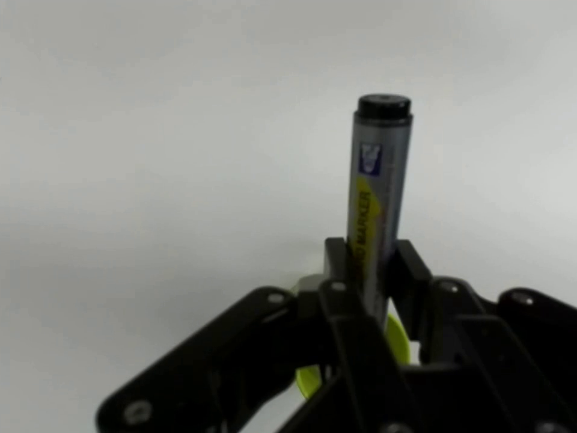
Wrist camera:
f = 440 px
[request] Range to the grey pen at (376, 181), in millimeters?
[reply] roughly 141 millimeters
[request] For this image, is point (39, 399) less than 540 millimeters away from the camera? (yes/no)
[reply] yes
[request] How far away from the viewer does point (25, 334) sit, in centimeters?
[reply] roughly 37.0 centimeters
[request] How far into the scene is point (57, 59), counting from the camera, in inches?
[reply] roughly 14.0 inches
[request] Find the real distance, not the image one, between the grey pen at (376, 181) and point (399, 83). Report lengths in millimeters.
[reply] roughly 285 millimeters
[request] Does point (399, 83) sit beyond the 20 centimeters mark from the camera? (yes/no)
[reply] yes
